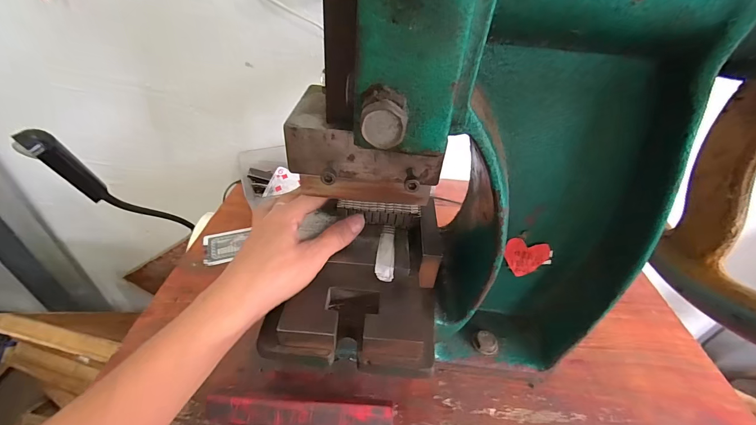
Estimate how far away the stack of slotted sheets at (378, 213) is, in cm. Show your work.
Edge pixels: (337, 207), (420, 214)
True size ≈ 7.5 cm
Size in pixels = √((420 - 337)² + (214 - 207)²) = 83 px
Focal length ≈ 320 px
Distance from the camera = focal length · true size / size in pixels = 320 · 7.5 / 83 = 28.9 cm
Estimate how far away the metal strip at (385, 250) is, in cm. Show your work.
Edge pixels: (385, 225), (383, 281)
True size ≈ 4.8 cm
Size in pixels = √((385 - 383)² + (281 - 225)²) = 56 px
Distance from the camera = focal length · true size / size in pixels = 320 · 4.8 / 56 = 27.4 cm
